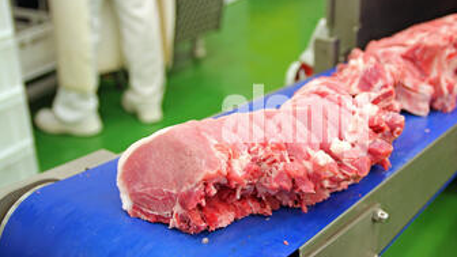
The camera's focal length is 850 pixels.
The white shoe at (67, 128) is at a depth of 340 centimetres.
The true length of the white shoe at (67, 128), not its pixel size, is 27 centimetres.
